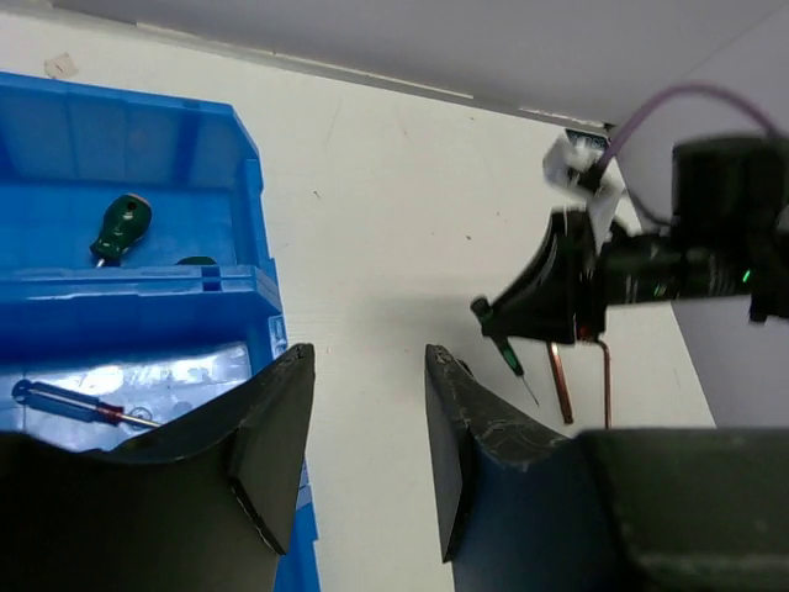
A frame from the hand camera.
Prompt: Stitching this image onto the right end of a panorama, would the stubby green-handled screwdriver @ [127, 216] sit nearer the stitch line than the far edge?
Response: yes

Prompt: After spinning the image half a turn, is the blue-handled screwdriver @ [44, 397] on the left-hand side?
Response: no

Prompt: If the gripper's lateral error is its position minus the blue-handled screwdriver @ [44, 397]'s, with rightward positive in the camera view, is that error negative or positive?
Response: positive

